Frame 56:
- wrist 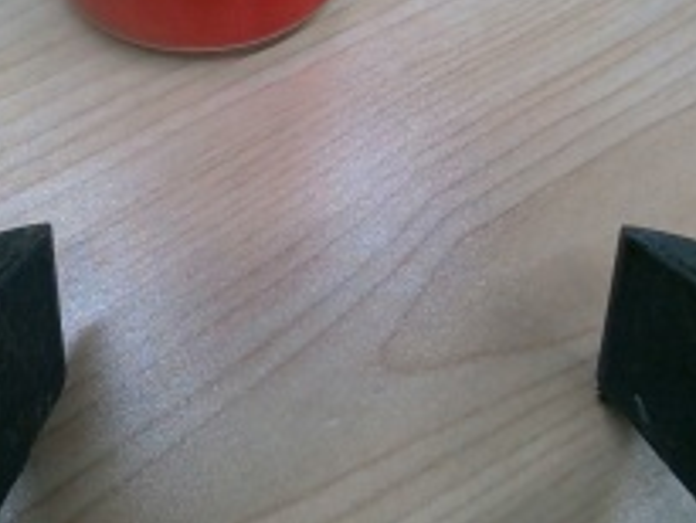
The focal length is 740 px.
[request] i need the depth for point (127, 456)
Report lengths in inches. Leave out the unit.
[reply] 3.8
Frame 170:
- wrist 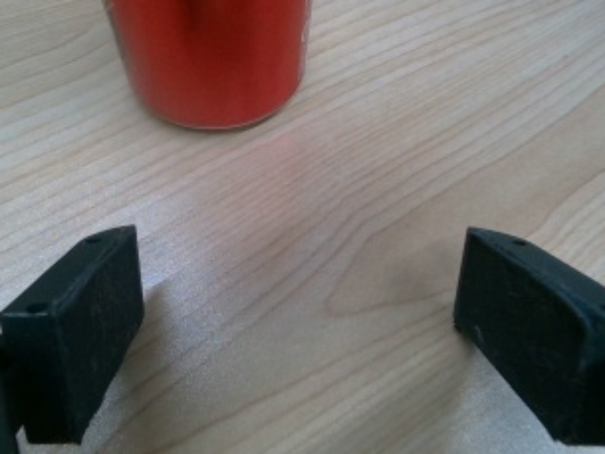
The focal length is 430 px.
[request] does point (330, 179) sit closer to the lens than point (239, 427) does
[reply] no
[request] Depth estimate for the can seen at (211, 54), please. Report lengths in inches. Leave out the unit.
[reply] 4.2
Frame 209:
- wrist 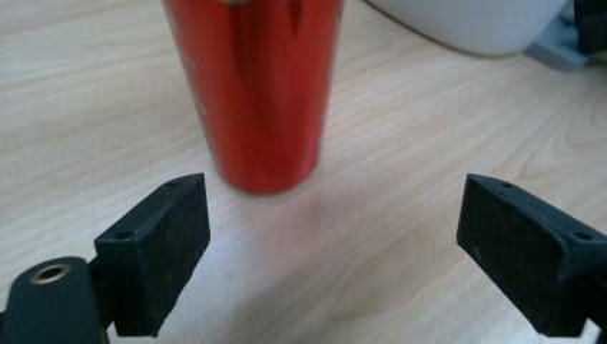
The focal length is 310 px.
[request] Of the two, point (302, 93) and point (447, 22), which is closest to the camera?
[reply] point (302, 93)
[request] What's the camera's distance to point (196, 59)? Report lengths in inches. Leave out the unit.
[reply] 4.0
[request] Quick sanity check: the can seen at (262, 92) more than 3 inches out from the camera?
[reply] yes
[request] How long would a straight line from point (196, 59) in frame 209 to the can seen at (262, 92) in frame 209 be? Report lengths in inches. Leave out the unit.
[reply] 0.9
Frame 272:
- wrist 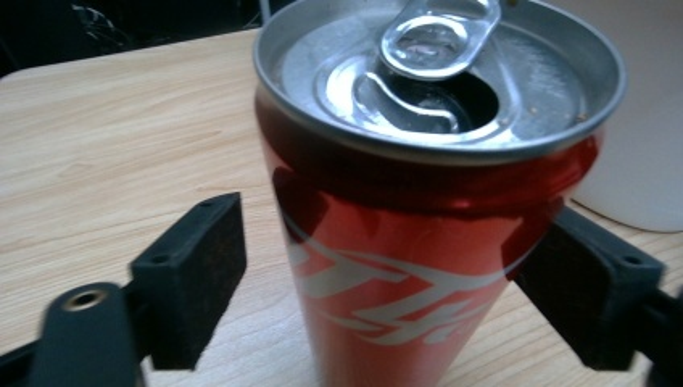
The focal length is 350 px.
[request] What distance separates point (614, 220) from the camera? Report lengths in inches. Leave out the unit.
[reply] 8.3
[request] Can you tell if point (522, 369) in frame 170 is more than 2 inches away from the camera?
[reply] yes
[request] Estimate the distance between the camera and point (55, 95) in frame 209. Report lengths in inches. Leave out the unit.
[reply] 7.1
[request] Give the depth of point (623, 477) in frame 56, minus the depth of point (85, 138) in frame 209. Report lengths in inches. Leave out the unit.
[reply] -2.4
